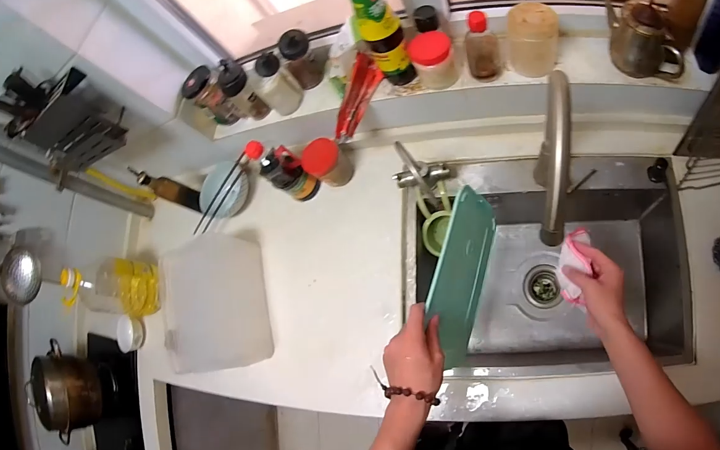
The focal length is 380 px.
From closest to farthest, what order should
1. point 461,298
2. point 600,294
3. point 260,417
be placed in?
point 600,294 < point 461,298 < point 260,417

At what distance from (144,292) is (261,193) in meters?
0.455

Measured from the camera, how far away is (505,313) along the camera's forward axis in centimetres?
88.0

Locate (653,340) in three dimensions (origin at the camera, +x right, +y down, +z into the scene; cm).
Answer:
(68.4, 27.0, 67.1)

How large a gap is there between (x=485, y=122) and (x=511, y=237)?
0.309 meters

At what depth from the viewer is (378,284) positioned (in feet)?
2.512

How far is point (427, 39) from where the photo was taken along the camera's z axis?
0.584 m

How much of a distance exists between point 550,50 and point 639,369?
53.3 centimetres

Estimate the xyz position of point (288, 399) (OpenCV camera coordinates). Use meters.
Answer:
(-0.174, 0.373, 0.767)

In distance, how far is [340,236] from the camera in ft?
2.728

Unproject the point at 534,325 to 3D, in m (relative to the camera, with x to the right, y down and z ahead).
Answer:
(0.420, 0.243, 0.830)

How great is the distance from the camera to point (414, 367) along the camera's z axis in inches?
17.99

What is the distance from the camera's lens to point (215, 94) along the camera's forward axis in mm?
753

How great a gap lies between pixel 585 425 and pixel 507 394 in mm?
867

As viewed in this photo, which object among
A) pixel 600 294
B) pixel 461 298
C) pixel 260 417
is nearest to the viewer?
pixel 600 294

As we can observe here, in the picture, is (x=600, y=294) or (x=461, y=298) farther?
(x=461, y=298)

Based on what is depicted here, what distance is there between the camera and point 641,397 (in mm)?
343

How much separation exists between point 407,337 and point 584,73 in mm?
563

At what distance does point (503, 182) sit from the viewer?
0.744 meters

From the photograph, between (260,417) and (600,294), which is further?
(260,417)

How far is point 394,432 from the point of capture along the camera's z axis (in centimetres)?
41.2

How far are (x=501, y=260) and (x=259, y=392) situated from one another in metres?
0.669
